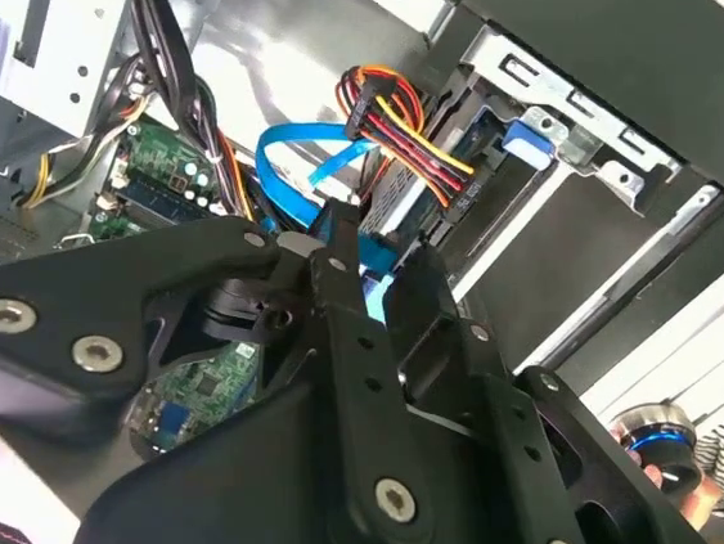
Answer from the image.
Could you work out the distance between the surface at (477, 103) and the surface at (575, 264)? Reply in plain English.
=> Measured in 3D, the distance from the surface at (477, 103) to the surface at (575, 264) is 9.6 cm.
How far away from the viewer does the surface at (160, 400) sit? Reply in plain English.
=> Along the camera's viewing axis, the surface at (160, 400) is 44.0 cm out.
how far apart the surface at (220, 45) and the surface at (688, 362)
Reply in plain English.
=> The distance of the surface at (220, 45) from the surface at (688, 362) is about 42.8 cm.
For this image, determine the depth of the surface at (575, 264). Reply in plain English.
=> From the viewpoint of this photo, the surface at (575, 264) is 24.2 cm away.
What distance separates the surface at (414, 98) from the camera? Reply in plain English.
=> The camera sees the surface at (414, 98) at a depth of 22.7 cm.
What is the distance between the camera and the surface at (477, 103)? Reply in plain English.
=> The image puts the surface at (477, 103) at a depth of 19.2 cm.
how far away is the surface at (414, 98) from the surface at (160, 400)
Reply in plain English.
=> The 3D distance between the surface at (160, 400) and the surface at (414, 98) comes to 34.9 cm.
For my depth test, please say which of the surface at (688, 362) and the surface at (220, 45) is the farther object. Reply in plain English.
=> Comparing the surface at (220, 45) and the surface at (688, 362), the more distant object is the surface at (688, 362).
